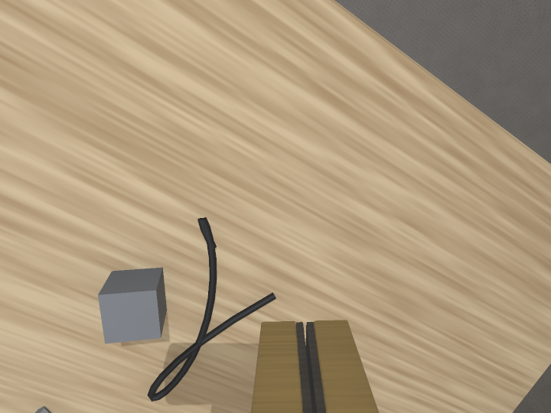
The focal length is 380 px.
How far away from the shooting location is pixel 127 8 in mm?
168

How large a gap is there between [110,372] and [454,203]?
0.220 m

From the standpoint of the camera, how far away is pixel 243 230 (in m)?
0.204

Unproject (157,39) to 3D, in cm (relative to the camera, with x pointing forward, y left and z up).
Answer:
(17.3, 5.4, 7.7)

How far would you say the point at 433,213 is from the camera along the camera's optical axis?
220mm

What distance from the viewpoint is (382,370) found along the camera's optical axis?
0.245m

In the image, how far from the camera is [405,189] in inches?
8.39

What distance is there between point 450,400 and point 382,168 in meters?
0.176

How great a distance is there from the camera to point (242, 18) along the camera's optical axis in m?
0.176

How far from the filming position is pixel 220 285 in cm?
21.0

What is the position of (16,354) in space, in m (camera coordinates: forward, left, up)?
(0.201, 0.138, -0.079)

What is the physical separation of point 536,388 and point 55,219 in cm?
179.9

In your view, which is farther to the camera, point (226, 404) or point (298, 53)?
point (226, 404)

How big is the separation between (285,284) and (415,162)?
3.96 inches

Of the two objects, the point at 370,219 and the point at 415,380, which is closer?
the point at 370,219

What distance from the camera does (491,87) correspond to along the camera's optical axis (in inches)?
42.57

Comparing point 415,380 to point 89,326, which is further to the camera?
point 415,380
